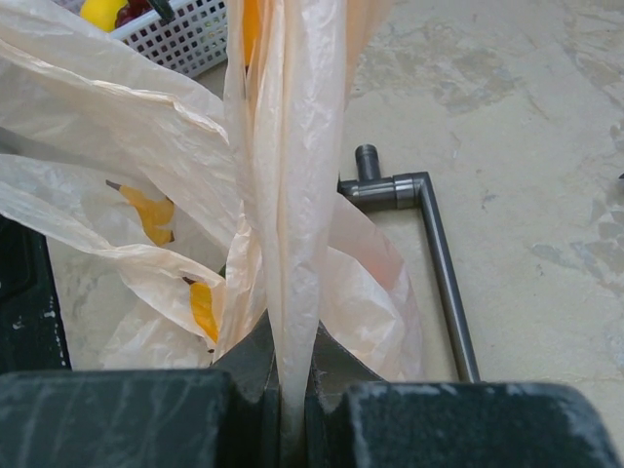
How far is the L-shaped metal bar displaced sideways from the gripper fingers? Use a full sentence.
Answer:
Relative to the jaws, the side-to-side position of the L-shaped metal bar is 0.066 m to the right.
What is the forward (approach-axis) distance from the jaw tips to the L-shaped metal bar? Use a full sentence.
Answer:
The approach-axis offset between the TCP and the L-shaped metal bar is 0.179 m.
